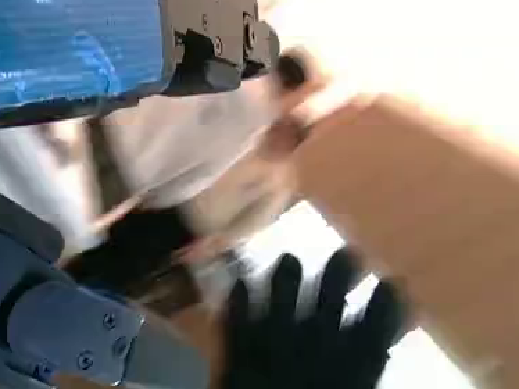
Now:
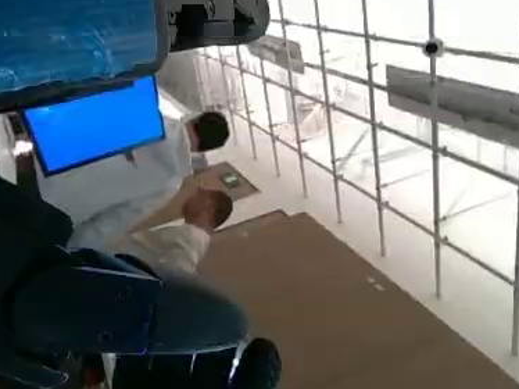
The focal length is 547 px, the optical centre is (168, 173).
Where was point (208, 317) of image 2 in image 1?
on the gripper
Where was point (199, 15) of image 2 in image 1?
on the gripper
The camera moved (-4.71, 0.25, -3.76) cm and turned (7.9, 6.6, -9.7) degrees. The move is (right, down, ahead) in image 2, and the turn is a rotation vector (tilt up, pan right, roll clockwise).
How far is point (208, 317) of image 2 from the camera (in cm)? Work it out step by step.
Same point in image 1: it moves with the camera, so can't triangulate
Estimated depth ≈ 9.0 cm
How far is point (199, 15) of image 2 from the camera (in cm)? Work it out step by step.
Same point in image 1: it moves with the camera, so can't triangulate
Estimated depth ≈ 8.9 cm
